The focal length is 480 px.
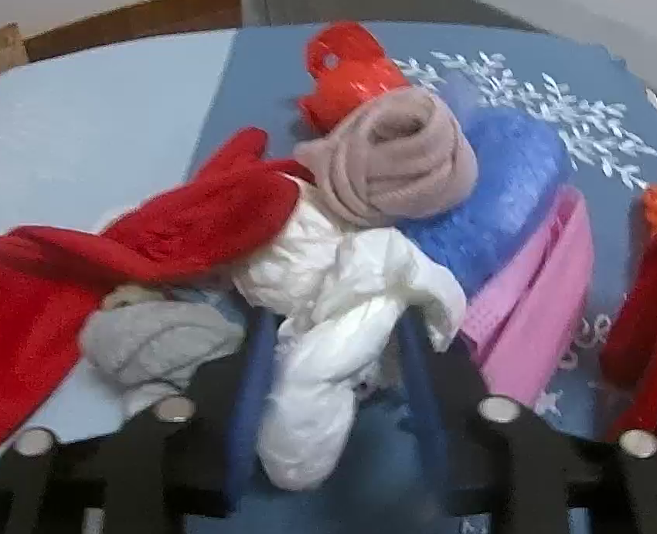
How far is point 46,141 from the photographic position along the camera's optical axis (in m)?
0.266

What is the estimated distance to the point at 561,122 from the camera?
0.845ft

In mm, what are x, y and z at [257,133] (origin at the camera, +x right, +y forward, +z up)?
(-36, 229, 66)

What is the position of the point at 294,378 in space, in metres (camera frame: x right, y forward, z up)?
(-0.007, 0.101, -0.024)

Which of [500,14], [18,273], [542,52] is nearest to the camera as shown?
[18,273]

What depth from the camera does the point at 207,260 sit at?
15.4 centimetres

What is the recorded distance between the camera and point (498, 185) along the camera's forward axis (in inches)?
5.67

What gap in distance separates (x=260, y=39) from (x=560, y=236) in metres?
0.291

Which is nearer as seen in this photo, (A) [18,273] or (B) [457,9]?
(A) [18,273]

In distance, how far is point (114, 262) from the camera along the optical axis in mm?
144

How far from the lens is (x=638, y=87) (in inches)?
11.66

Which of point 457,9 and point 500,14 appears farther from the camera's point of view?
point 457,9

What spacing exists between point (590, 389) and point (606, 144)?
0.167m

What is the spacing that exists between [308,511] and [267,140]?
0.174 m

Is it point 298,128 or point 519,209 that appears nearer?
point 519,209

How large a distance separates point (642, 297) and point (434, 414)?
0.090 metres

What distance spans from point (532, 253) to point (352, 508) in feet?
0.319

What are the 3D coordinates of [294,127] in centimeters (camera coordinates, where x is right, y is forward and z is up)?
(-1.9, 25.7, 7.8)

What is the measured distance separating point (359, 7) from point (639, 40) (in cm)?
65.2

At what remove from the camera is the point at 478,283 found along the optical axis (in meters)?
0.143

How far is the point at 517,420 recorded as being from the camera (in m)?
0.074

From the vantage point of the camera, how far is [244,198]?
0.157 metres

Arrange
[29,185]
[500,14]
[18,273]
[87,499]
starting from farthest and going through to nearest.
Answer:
[500,14] → [29,185] → [18,273] → [87,499]
